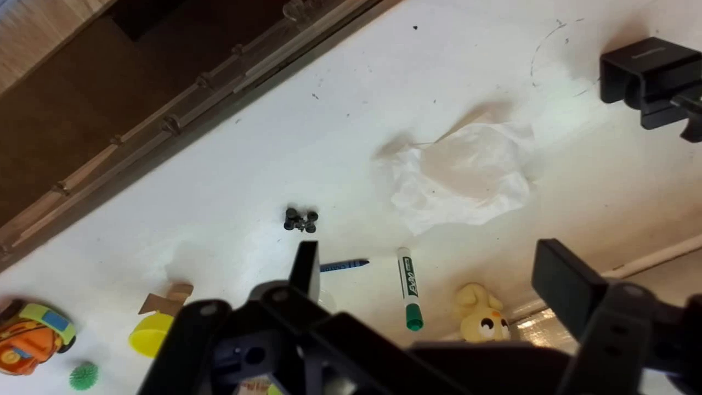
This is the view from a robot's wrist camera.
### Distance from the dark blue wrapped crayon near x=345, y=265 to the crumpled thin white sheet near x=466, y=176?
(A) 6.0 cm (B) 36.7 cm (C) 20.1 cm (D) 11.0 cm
(C)

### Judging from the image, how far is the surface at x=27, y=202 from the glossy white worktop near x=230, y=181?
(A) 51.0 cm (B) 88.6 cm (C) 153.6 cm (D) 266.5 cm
(C)

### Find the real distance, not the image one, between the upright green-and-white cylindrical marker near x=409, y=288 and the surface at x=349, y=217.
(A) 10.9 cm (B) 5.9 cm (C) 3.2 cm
(A)

